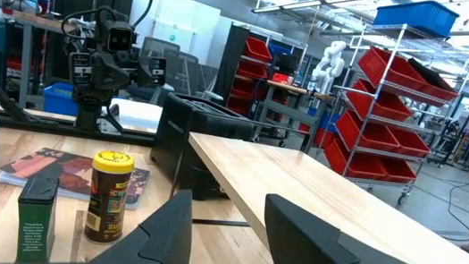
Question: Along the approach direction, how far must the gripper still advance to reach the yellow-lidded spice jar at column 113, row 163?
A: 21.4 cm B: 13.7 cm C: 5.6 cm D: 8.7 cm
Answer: A: 21.4 cm

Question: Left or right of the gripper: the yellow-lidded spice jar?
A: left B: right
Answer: A: left

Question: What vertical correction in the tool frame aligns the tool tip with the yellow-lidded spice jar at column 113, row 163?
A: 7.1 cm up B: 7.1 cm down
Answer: B: 7.1 cm down

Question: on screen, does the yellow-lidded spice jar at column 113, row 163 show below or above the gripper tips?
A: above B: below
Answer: A: above

